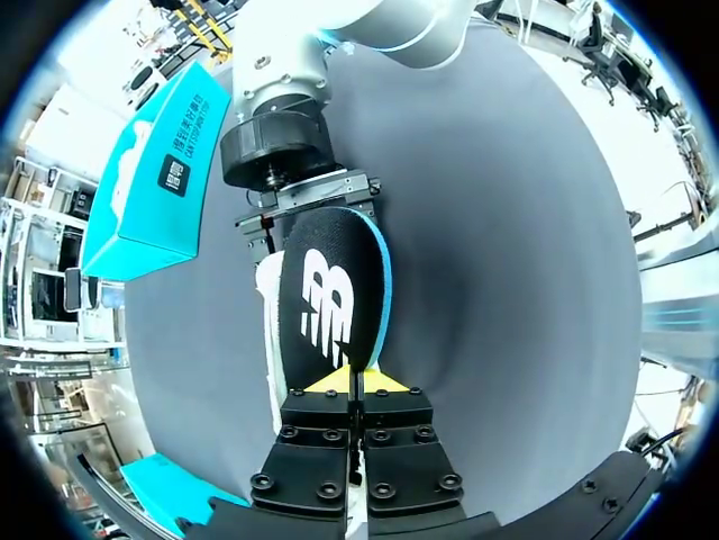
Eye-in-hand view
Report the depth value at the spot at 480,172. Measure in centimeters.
22.6
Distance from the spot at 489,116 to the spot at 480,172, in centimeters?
10.5
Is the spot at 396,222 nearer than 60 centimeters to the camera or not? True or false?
True
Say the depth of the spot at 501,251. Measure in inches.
8.4
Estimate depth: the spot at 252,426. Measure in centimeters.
24.5
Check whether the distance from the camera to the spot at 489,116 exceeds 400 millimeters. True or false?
False
